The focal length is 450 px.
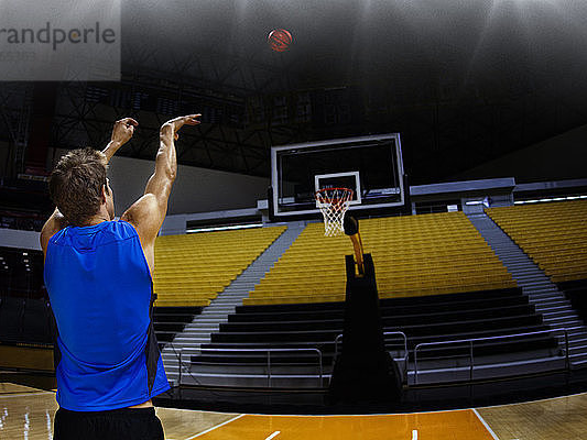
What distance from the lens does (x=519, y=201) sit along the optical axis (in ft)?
57.8

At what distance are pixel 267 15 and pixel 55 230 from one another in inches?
507

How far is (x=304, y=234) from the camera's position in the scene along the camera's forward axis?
1660 cm

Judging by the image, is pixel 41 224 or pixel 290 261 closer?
pixel 290 261

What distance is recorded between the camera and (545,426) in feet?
14.3

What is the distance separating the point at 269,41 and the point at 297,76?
2590 mm

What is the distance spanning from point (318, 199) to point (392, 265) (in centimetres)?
359

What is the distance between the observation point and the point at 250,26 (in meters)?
13.4

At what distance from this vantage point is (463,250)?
12.8 meters

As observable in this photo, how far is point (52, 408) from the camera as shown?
18.0 ft

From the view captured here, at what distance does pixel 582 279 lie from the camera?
9.94 m

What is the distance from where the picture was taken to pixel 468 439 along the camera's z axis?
406 centimetres

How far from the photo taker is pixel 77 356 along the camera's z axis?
3.66 ft

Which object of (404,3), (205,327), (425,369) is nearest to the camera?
(425,369)

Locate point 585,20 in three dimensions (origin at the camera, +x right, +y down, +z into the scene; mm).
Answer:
(8142, -5580, 12740)

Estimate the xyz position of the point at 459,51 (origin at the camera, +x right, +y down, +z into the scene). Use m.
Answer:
(5.29, -5.38, 14.44)

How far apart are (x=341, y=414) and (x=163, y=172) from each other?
16.0 feet

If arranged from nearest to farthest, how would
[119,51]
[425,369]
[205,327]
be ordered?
[425,369], [205,327], [119,51]

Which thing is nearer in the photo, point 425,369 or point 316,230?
point 425,369

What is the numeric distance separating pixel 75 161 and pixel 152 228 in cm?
26

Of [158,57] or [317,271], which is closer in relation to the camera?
[317,271]

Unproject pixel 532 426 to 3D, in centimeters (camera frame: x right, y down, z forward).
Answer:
(230, 199, 439)

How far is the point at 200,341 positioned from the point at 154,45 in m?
9.82
